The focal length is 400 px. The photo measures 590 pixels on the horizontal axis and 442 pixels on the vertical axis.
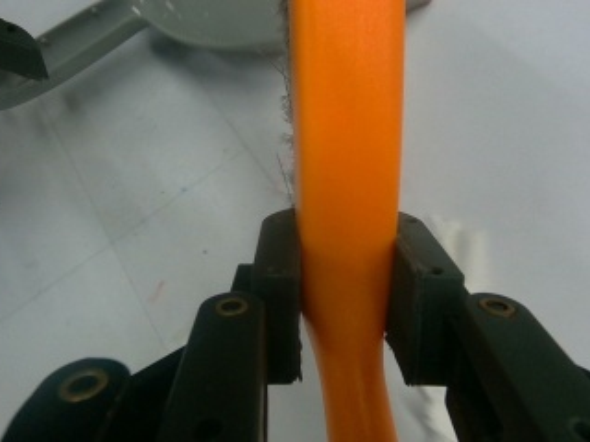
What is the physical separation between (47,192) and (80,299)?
2.84 inches

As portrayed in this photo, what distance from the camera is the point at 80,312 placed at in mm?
216

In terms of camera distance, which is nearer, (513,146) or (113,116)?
(513,146)

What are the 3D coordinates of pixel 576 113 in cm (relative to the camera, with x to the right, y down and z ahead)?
(13.8, -5.3, 19.2)

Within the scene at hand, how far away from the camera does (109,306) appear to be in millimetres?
213

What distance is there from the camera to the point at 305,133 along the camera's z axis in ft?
0.27

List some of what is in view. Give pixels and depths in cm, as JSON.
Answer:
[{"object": "orange handle", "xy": [347, 185], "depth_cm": 8.4}]

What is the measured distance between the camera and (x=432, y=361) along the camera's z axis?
0.08m

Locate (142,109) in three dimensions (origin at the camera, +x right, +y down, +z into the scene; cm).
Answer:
(-9.3, -6.8, 24.6)

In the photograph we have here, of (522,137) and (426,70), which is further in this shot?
(426,70)

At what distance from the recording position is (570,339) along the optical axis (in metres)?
0.17

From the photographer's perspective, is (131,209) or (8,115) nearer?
(131,209)

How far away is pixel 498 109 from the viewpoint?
0.20 meters

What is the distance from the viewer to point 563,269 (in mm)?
173

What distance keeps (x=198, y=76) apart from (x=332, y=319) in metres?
0.20

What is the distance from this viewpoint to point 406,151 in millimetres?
205

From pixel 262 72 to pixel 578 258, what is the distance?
189 millimetres

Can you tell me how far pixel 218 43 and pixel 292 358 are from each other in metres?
0.19
